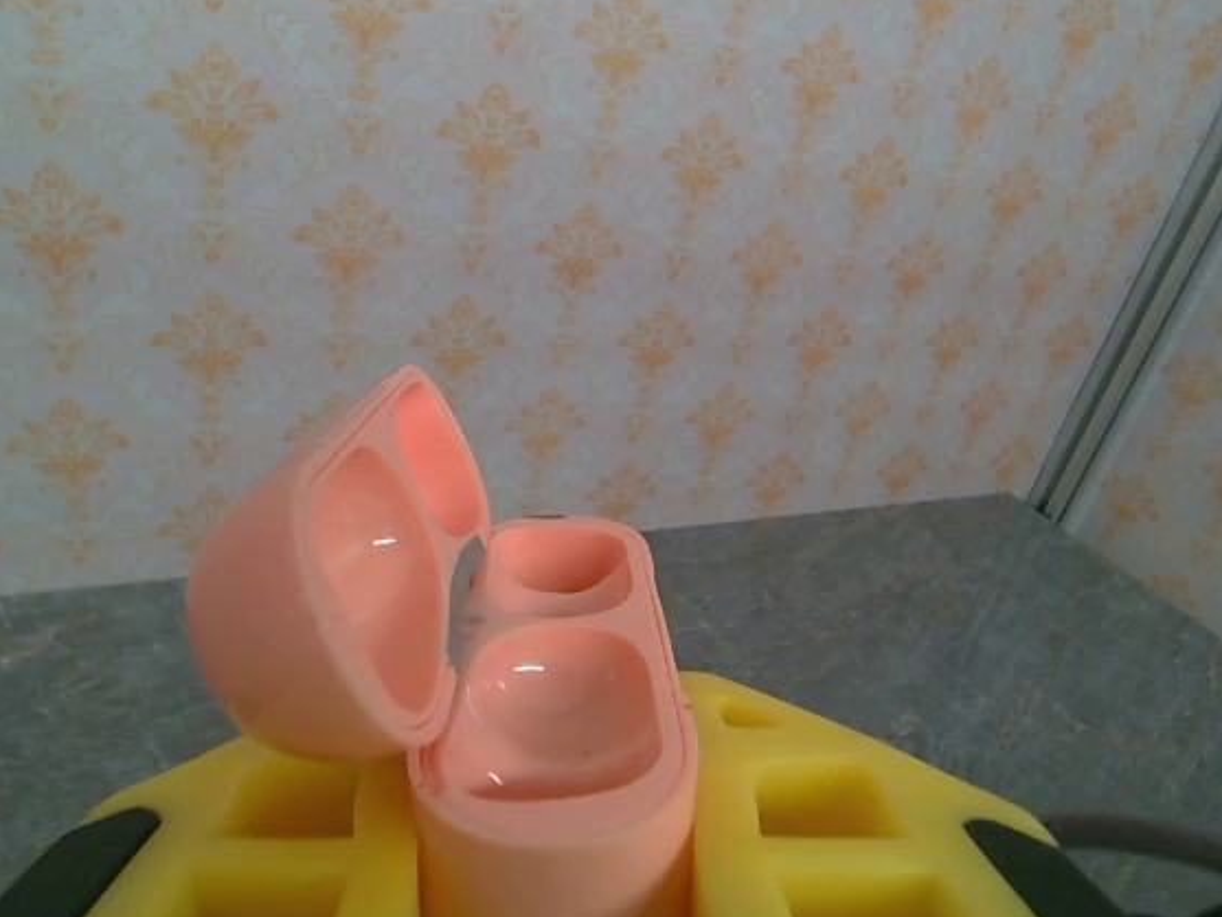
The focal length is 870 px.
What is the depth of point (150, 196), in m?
0.43
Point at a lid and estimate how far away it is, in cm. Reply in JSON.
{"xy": [321, 575], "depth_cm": 5.9}
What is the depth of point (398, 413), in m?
0.09
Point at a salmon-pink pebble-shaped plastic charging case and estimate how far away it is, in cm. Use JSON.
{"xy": [549, 751], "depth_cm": 6.8}
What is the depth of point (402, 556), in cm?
7.6
